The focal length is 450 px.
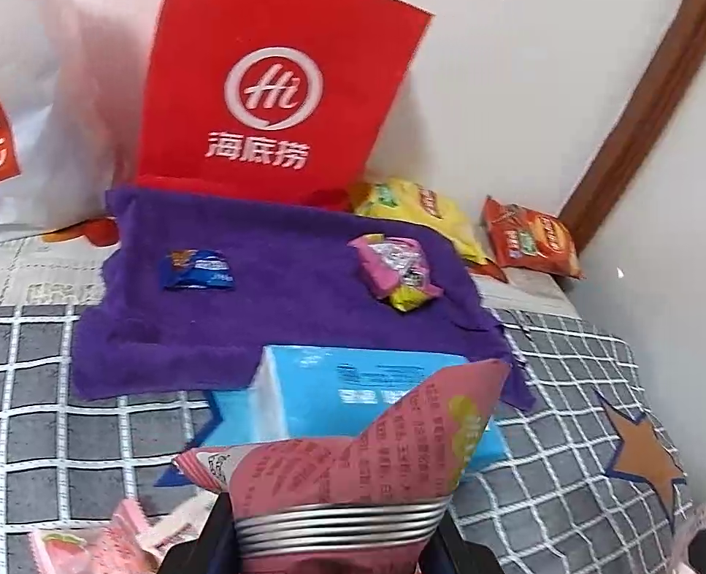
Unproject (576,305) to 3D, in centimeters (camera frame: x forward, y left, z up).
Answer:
(76.8, -41.6, -1.6)

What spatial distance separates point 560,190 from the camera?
0.734 metres

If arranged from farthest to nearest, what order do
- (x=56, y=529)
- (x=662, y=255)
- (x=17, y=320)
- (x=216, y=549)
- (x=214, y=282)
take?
(x=662, y=255), (x=214, y=282), (x=17, y=320), (x=56, y=529), (x=216, y=549)

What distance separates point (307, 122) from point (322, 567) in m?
0.405

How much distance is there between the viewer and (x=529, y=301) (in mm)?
587

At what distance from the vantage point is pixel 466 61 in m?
0.534

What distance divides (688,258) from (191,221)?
0.699 m

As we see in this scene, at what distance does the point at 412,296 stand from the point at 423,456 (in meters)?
0.319

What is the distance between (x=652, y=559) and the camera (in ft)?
1.021

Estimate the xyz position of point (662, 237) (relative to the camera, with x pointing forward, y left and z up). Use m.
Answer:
(0.615, -0.506, 0.113)

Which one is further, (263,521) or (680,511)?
(680,511)

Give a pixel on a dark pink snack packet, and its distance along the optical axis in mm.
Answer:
[359, 491], 82 mm

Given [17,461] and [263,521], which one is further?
[17,461]

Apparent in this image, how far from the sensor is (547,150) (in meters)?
0.668

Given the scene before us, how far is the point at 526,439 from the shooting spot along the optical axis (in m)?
0.374

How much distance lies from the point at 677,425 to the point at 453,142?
545 mm

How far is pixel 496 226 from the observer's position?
2.174ft

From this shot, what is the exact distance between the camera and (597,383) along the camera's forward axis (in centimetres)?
50.0
